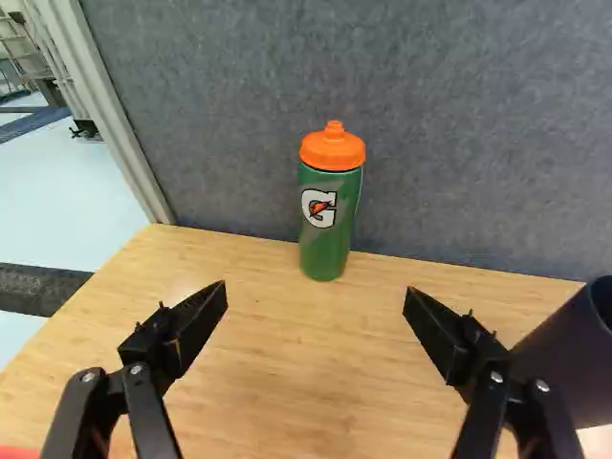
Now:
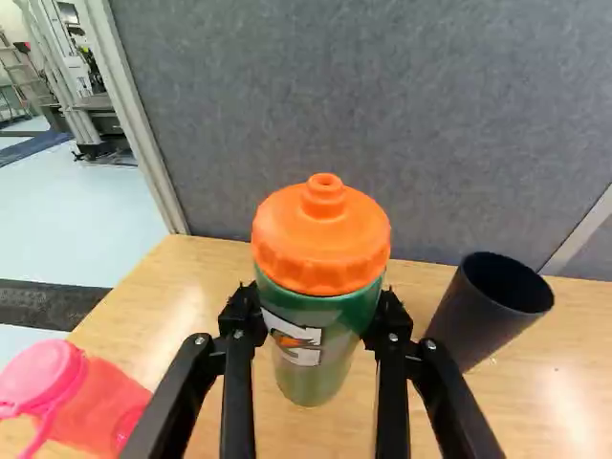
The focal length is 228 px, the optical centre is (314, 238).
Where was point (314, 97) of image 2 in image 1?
[338, 26]
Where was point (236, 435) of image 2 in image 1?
on the gripper
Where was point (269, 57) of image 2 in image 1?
out of view
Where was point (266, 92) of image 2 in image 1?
[266, 20]
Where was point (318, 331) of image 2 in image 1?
moved
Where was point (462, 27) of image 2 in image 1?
out of view
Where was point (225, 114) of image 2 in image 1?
[208, 57]
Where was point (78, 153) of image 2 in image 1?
[76, 129]
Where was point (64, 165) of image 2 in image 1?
[61, 142]
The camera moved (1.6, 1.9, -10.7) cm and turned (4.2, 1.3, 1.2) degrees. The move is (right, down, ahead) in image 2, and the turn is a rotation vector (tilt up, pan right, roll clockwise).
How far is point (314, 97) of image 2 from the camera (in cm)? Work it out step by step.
Same point in image 1: (338, 26)
Lens distortion: small
With the camera's turn undone = (338, 26) rotated by (-4.2, -1.3, -1.2) degrees = (327, 55)
Shift in y = 55 - 97 = -42 px
Pixels from centre = 55 - 238 = -183 px
Depth = (focal length · move down - pixels from centre · move ahead) / shift = (228 · 1.9 - (-183) · (-10.7)) / (-42) = (433.2 - 1958.1) / (-42) = -1524.9 / (-42) = 36.3 cm
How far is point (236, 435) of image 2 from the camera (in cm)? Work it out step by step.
Same point in image 1: it moves with the camera, so can't triangulate
Estimated depth ≈ 8.0 cm
